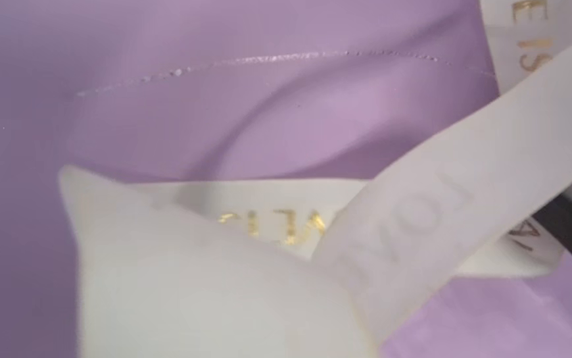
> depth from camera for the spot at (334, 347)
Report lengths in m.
~0.081 m
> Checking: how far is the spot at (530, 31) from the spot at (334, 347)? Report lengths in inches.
~4.2 in
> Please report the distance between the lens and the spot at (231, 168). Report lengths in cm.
~13.3 cm
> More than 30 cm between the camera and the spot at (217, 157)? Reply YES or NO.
NO
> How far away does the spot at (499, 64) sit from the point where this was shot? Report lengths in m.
~0.136 m
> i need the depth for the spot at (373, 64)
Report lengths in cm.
~13.6 cm
